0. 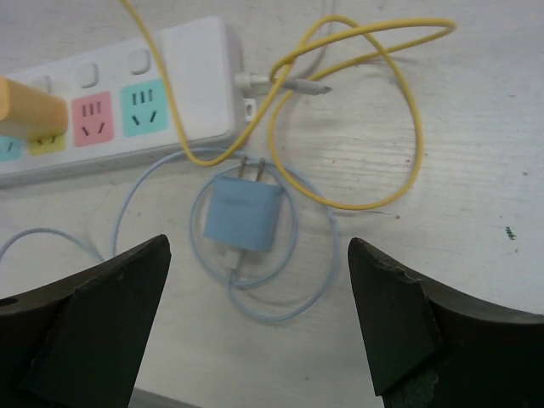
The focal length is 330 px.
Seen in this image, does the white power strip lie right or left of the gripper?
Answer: left
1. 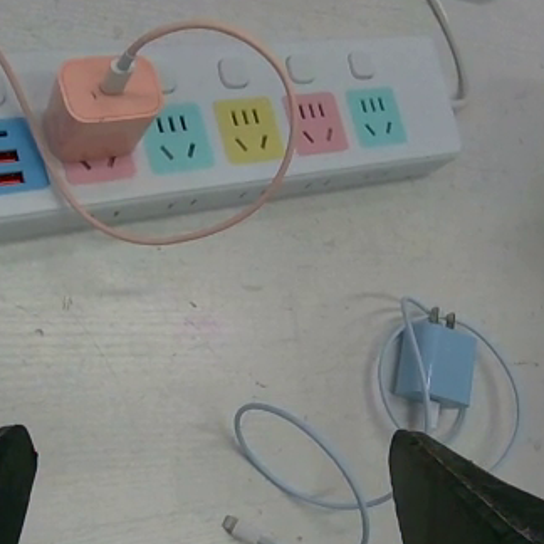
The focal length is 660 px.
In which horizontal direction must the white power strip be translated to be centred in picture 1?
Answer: right
